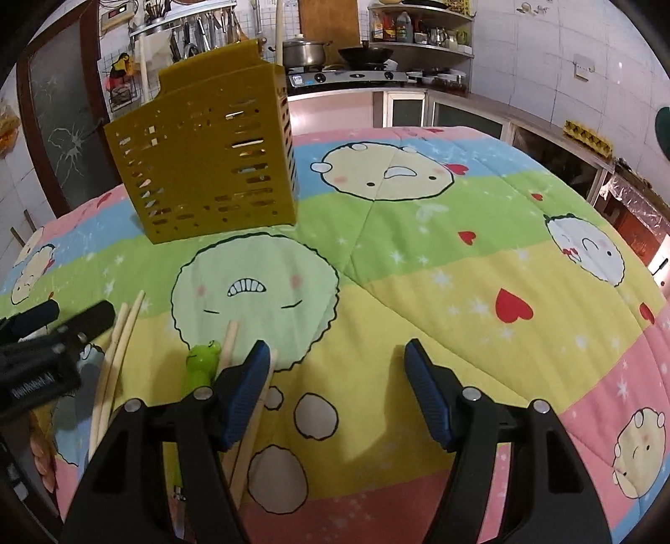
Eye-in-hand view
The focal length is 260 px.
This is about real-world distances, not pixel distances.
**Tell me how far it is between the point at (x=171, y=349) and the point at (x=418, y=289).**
154 mm

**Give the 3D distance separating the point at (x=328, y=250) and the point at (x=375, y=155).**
Straight line: 168 mm.

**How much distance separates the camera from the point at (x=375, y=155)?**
280 mm from the camera.

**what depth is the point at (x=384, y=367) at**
Approximately 120 mm.

